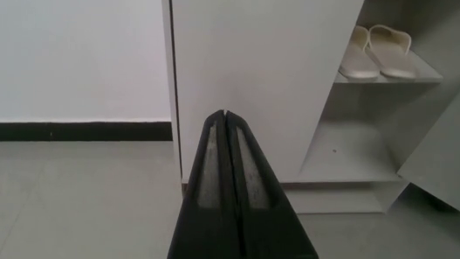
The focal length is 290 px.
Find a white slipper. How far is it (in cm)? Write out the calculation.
Position in the image: (389, 40)
Edge pixels: (367, 51), (408, 51)
Apparent span = 408 - 367 = 41 px
Actual span: about 9.0 cm
Depth = focal length * actual span / apparent span = 290 * 9.0 / 41 = 63.7 cm
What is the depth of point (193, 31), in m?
0.414
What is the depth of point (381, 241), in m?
0.752
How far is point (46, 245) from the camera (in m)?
0.726
